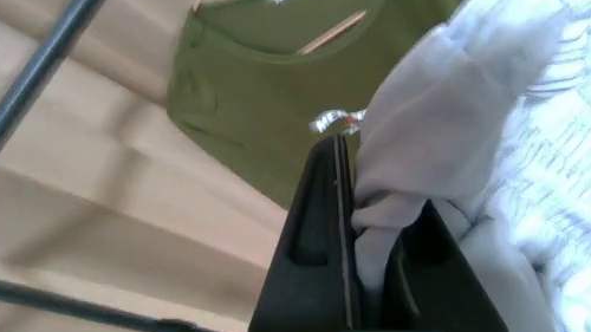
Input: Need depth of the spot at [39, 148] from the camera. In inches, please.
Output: 22.7 in
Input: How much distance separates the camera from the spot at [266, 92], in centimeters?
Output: 52.5 cm
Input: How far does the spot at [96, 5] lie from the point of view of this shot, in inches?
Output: 14.9 in
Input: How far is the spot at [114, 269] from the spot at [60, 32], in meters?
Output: 0.399 m
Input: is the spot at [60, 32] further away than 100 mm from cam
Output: yep
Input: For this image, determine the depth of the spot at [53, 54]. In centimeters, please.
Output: 37.4 cm
